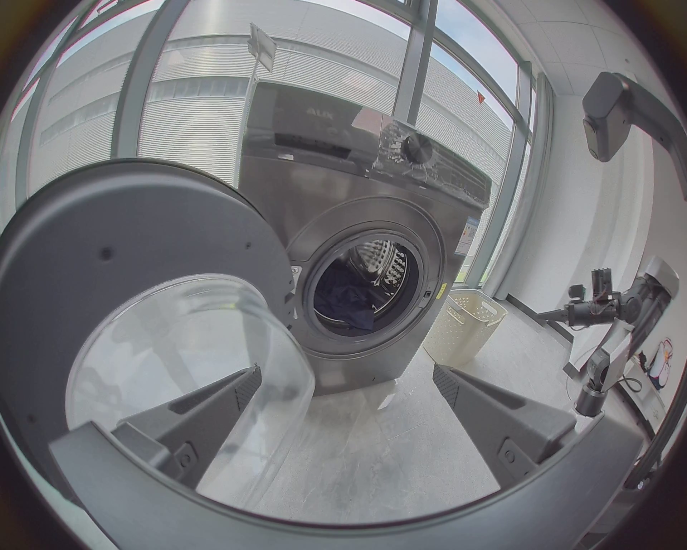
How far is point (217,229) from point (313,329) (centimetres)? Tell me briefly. Estimated: 35.2 cm.
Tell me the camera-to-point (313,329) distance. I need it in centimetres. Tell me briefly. 43.7 cm, roughly.
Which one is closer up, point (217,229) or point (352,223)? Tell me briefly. Point (217,229) is nearer.
